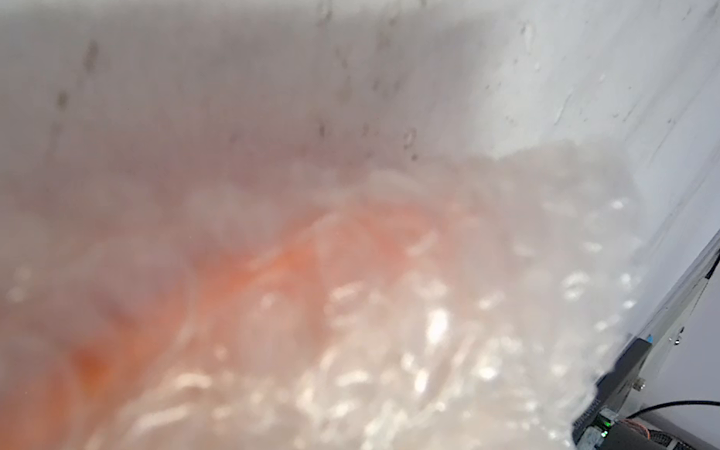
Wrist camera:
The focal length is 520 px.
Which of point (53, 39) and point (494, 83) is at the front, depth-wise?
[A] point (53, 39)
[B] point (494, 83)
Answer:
[A] point (53, 39)
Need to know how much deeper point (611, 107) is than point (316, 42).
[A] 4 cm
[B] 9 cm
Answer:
[B] 9 cm
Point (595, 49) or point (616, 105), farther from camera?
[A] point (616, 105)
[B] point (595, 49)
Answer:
[A] point (616, 105)
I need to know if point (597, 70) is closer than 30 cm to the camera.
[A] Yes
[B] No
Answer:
[A] Yes
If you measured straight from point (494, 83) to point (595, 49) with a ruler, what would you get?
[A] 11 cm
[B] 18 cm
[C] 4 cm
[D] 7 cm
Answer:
[C] 4 cm
